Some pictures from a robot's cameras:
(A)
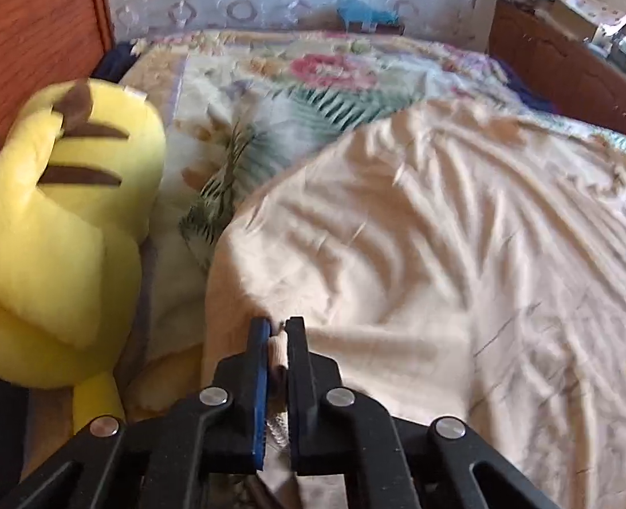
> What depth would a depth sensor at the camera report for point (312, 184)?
22.7 centimetres
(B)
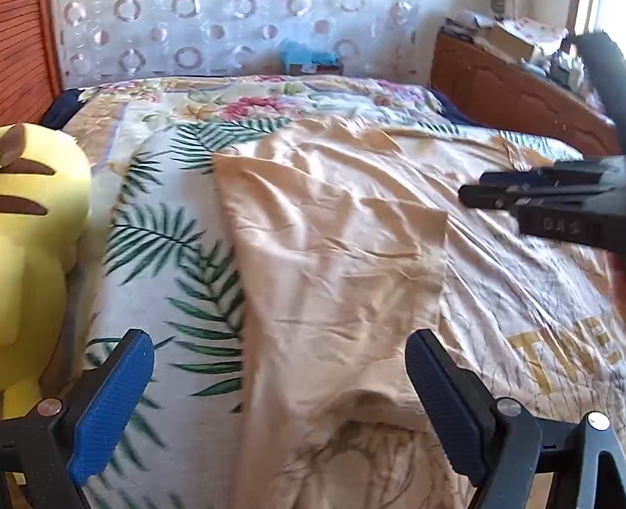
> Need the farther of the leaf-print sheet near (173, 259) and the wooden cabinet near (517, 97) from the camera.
the wooden cabinet
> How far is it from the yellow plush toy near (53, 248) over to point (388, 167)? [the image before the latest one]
26.4 centimetres
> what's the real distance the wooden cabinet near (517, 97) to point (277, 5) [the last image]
135.5 centimetres
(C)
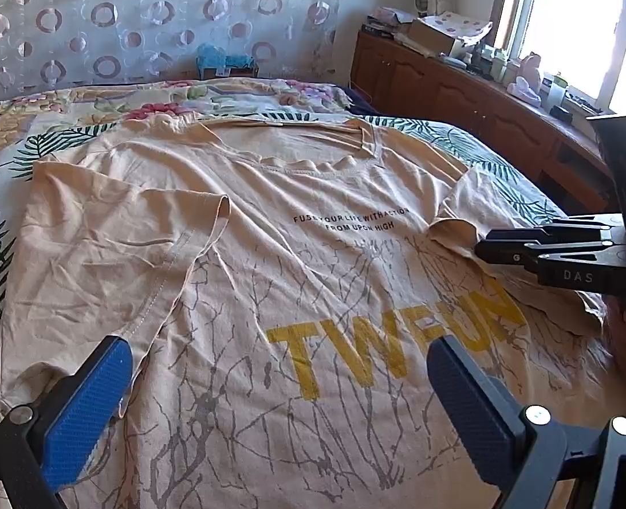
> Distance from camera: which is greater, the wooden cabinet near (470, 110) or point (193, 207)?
the wooden cabinet near (470, 110)
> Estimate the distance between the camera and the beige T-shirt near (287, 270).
22.3 centimetres
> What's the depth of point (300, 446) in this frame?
14.4 centimetres
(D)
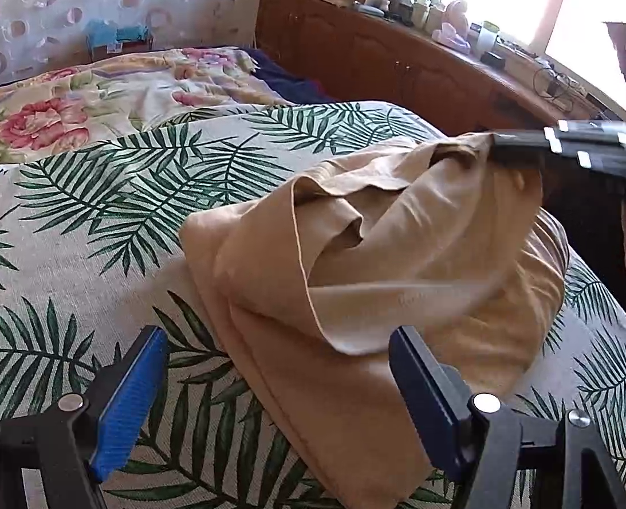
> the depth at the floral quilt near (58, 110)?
69.0 centimetres
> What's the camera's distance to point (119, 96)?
78.5 centimetres
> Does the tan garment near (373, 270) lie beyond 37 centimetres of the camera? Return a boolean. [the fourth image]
false
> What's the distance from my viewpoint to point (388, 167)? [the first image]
23.0 centimetres
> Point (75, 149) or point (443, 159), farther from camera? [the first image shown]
point (75, 149)
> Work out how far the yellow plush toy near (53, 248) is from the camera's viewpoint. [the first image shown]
22.9 centimetres
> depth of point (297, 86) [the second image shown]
119.0 centimetres
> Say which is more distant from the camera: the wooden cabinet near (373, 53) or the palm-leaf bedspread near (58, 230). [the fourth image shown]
the wooden cabinet
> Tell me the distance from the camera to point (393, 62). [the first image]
101.2 centimetres
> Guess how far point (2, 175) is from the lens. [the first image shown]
20.9 centimetres
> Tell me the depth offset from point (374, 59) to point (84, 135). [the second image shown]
-119.7 centimetres
